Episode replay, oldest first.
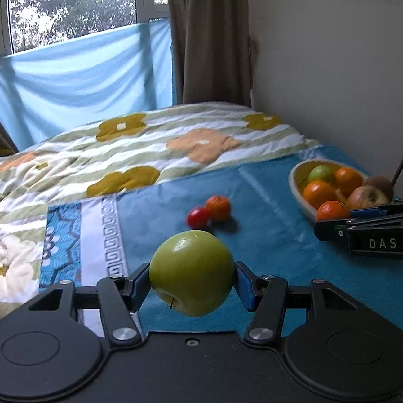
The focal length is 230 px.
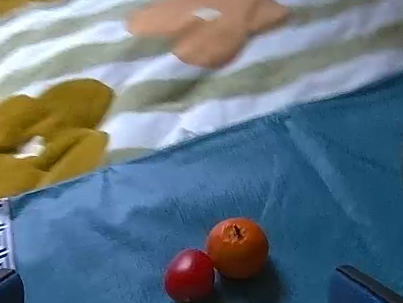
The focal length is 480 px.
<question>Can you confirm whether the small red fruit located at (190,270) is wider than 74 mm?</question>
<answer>No.</answer>
